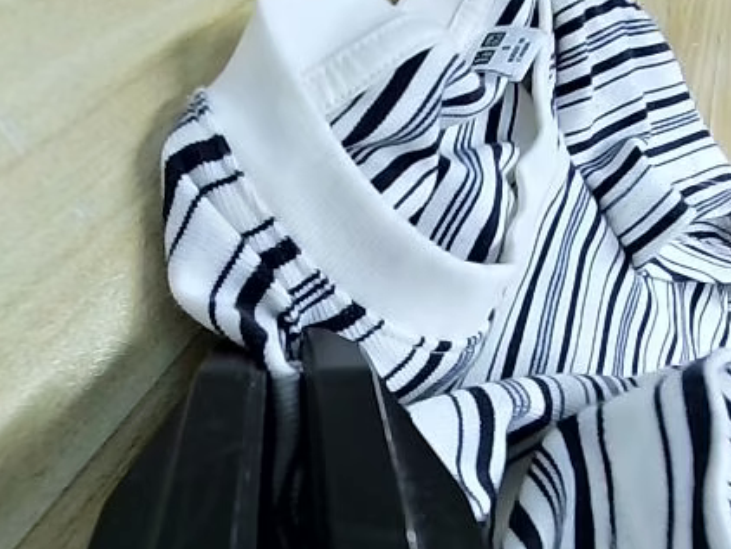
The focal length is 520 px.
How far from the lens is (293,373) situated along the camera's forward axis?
0.284 ft

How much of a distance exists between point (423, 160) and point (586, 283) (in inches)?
2.95

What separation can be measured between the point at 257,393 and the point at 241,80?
59 millimetres

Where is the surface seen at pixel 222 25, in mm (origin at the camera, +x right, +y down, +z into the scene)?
(-32, -55, 118)

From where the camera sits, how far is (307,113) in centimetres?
9.7

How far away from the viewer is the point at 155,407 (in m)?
0.085

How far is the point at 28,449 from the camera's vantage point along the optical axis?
0.071 m

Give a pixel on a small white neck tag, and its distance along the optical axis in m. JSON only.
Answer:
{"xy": [508, 38], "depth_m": 0.162}

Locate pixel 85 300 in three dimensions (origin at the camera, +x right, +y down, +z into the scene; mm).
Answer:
(-46, 4, 82)

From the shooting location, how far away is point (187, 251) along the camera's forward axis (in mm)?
86

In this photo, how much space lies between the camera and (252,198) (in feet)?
0.305

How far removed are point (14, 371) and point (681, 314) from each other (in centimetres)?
21.3

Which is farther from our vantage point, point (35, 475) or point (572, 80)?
point (572, 80)

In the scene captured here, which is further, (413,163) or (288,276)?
(413,163)

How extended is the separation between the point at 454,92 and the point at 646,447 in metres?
0.092

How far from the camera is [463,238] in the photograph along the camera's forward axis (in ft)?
0.436

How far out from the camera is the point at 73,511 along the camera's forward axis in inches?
2.87
